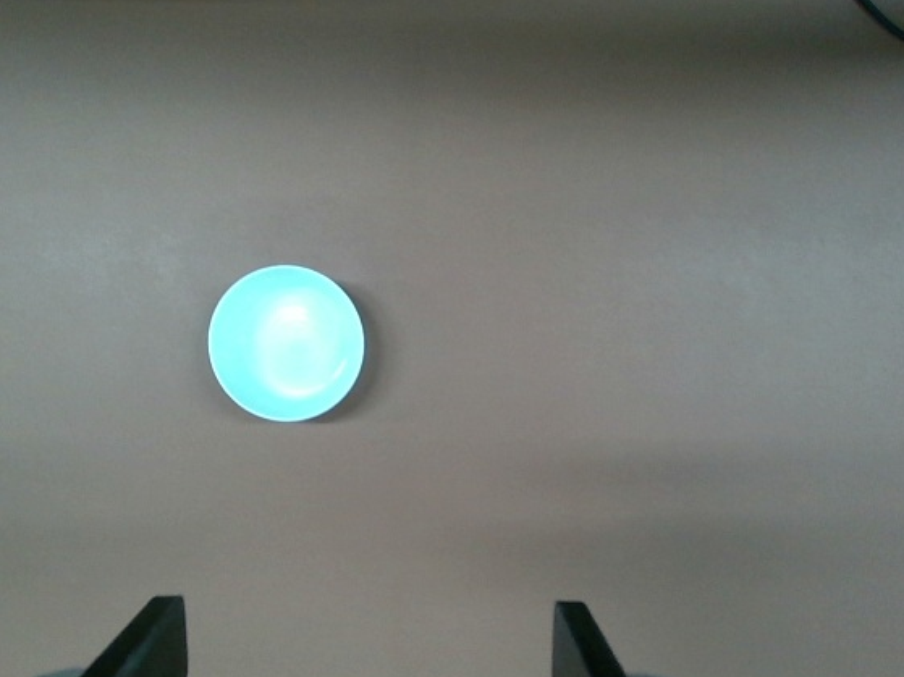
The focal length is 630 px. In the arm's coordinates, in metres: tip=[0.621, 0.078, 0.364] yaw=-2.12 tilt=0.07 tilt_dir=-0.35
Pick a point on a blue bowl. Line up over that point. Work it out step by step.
Blue bowl: at (285, 332)
Where the gripper would land: (406, 439)
Offset right in the image ≈ -0.098 m
Offset up in the image ≈ 0.090 m
Image right, in the arm's axes = (cos(yaw), sin(yaw)) = (cos(-2.12), sin(-2.12)) = (-0.522, -0.853)
Image up, in the arm's axes = (-sin(yaw), cos(yaw)) = (0.853, -0.522)
Move = offset right * image right + offset up * image up = -0.098 * (-0.522, -0.853) + 0.090 * (0.853, -0.522) = (0.128, 0.037) m
Target = tip + move = (0.621, 0.078) + (0.128, 0.037) = (0.749, 0.115) m
Length of the move = sqrt(0.128^2 + 0.037^2) = 0.133 m
Lined up before the move (within 0.02 m)? 0.133 >= 0.02, so no
